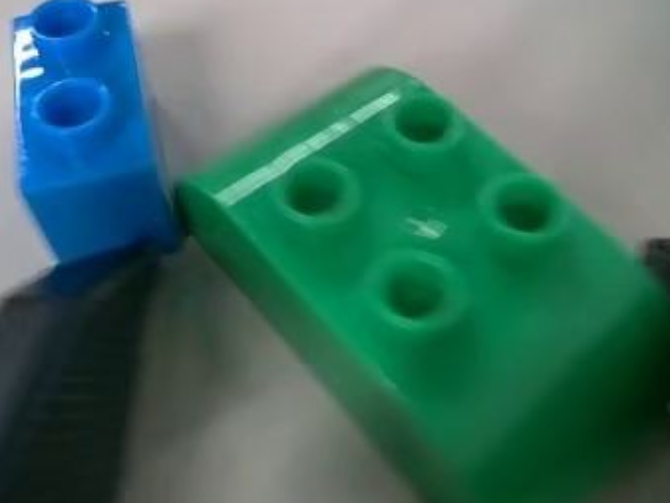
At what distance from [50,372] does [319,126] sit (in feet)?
0.146

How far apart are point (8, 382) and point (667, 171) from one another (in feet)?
0.312

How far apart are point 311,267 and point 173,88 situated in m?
0.054

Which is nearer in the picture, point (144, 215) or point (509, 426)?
point (509, 426)

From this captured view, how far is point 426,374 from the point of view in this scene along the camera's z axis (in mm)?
81

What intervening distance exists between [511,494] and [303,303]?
2.9 cm

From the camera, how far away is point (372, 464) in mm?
98

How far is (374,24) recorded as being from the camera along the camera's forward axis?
13.7 cm

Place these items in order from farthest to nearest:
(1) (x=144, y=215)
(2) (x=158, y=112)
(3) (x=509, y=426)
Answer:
(2) (x=158, y=112) > (1) (x=144, y=215) > (3) (x=509, y=426)

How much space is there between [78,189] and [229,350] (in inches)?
1.14

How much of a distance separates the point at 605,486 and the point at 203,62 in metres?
0.089

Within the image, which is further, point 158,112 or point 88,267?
point 158,112

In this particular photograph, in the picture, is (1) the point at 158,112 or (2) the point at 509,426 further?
(1) the point at 158,112

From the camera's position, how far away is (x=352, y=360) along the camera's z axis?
84mm

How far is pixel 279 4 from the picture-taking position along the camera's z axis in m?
0.140

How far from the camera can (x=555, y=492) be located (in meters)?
0.086

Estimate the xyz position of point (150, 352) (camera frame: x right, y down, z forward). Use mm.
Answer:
(-24, 13, 106)

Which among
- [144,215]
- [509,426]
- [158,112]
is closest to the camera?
[509,426]

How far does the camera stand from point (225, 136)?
0.122 meters

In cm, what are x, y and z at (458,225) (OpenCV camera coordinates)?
(1.4, -0.3, 8.9)

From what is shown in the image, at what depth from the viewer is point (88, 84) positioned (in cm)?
9.7

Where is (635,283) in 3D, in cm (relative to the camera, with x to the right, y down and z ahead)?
(3.4, 0.4, 8.7)

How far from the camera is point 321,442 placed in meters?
0.100
